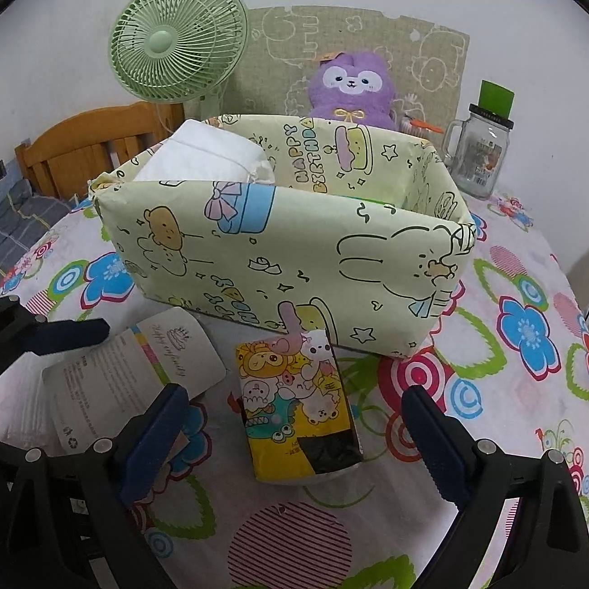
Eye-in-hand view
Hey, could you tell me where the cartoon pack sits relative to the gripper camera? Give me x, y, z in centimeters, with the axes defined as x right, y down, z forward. (0.2, 4.3, 12.4)
